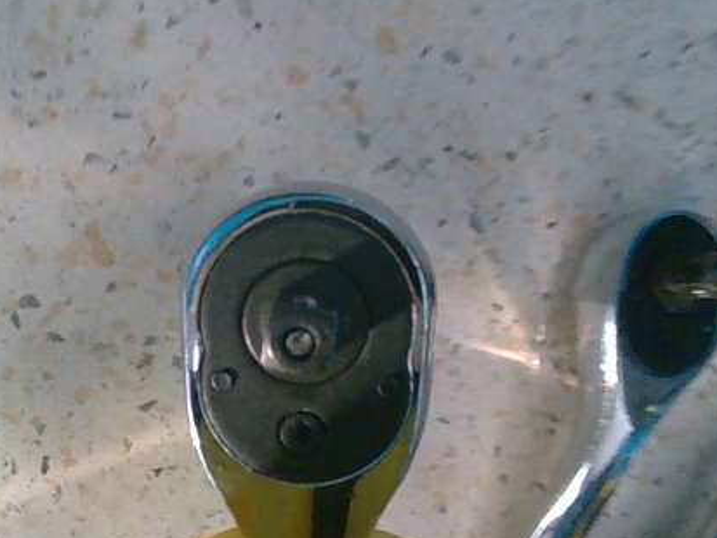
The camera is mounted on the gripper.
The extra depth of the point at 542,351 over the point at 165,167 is 0.9 inches.
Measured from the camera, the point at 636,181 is 5.5 inches away.
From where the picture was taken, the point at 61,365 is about 4.3 inches away.
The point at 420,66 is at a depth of 4.9 inches.
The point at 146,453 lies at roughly 4.5 inches from the camera.
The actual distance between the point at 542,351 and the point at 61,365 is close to 3.5 inches.
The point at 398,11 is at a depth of 4.8 inches.
